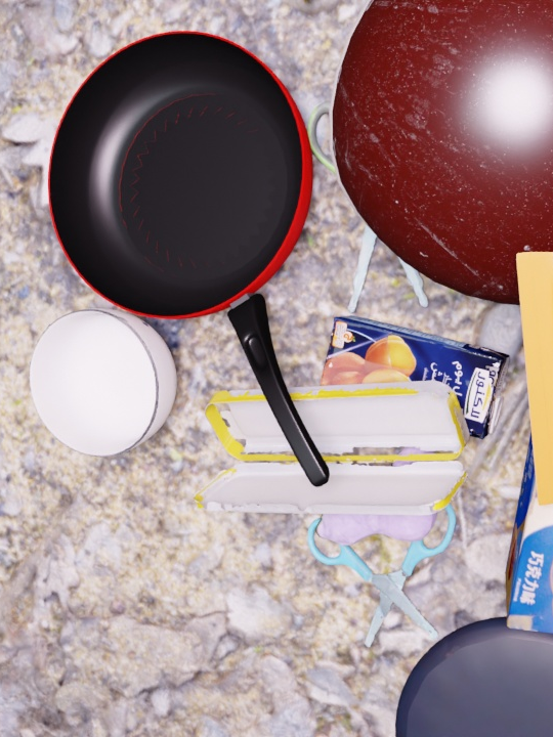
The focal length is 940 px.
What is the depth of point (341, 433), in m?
0.634
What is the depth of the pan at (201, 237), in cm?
68.6
